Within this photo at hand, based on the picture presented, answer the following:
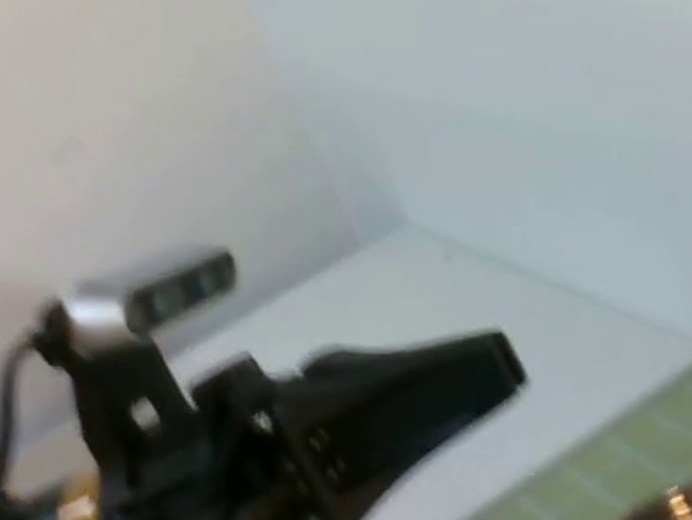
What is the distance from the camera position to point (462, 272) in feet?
3.671

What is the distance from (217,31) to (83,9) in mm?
152

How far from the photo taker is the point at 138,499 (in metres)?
0.347

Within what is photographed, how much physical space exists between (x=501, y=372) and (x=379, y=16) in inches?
27.13

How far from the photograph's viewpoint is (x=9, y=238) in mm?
1191

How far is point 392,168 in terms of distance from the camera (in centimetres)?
116.0

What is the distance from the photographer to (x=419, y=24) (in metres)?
0.912

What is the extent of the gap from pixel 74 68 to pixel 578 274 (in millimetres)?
589

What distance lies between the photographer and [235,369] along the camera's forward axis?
365 mm

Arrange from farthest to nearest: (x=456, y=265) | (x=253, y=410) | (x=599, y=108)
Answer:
1. (x=456, y=265)
2. (x=599, y=108)
3. (x=253, y=410)

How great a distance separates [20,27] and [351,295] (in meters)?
0.439

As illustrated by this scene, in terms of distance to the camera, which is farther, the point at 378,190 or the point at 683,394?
the point at 378,190

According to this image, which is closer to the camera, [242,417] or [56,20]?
[242,417]

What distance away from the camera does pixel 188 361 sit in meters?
1.234

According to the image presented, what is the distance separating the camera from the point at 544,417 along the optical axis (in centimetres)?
83.3

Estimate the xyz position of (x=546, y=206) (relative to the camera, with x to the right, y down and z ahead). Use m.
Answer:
(0.170, -0.046, 0.911)

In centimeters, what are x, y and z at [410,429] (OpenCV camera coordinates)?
(2.0, 5.2, 33.0)

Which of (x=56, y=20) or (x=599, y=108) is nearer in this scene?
(x=599, y=108)

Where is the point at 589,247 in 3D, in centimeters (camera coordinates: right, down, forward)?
(20.1, -1.0, 88.7)

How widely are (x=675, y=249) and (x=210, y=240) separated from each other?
26.15 inches

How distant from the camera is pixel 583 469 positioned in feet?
2.459

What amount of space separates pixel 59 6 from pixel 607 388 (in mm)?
698

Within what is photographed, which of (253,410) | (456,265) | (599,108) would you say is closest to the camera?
(253,410)
